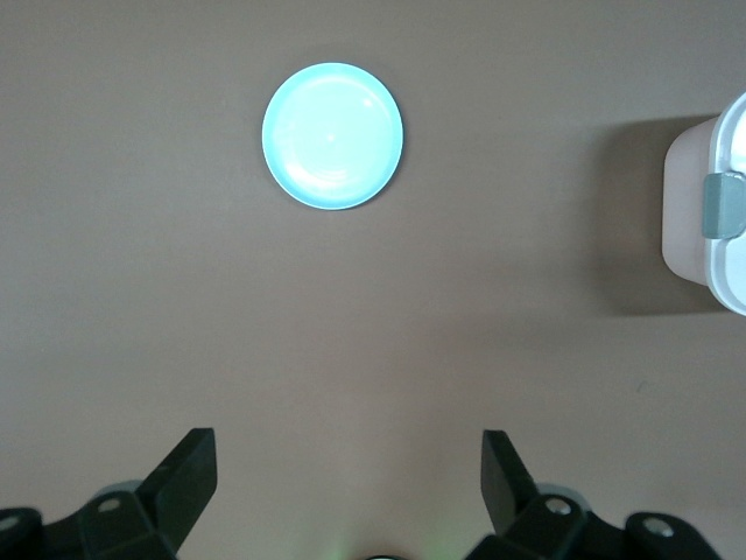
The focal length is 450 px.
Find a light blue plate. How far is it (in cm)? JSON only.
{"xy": [332, 131], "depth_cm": 59.7}
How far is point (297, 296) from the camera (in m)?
0.641
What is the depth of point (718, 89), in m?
0.569
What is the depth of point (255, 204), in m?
0.624
